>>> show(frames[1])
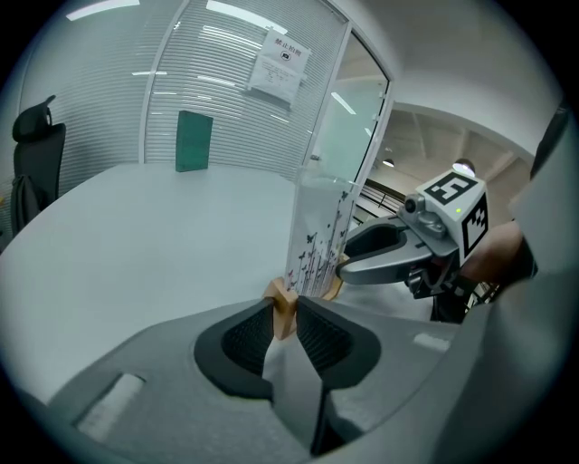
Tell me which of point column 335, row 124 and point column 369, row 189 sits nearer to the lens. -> point column 335, row 124
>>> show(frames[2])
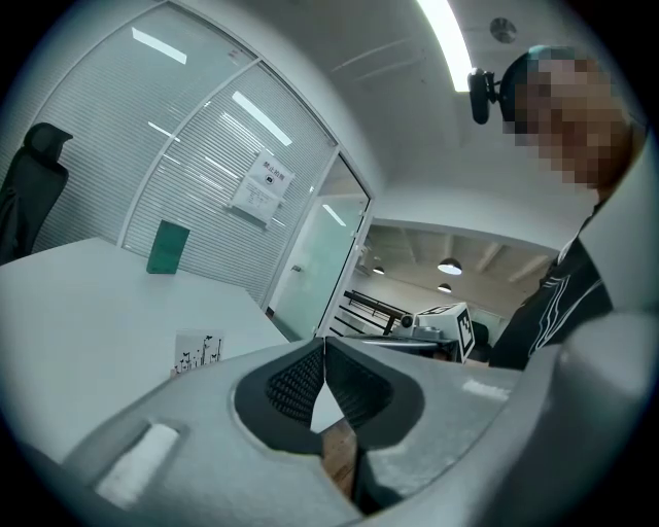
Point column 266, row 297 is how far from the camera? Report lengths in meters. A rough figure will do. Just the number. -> 1.25
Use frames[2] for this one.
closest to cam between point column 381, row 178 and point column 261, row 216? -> point column 261, row 216
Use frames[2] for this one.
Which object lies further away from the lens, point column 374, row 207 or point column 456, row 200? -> point column 374, row 207
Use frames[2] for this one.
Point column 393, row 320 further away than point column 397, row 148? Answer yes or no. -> no
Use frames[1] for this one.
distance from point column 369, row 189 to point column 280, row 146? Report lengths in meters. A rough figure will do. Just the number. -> 1.85
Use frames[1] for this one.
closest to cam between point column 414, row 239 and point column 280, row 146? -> point column 414, row 239
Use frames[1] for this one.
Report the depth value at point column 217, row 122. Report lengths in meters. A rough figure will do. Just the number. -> 0.60
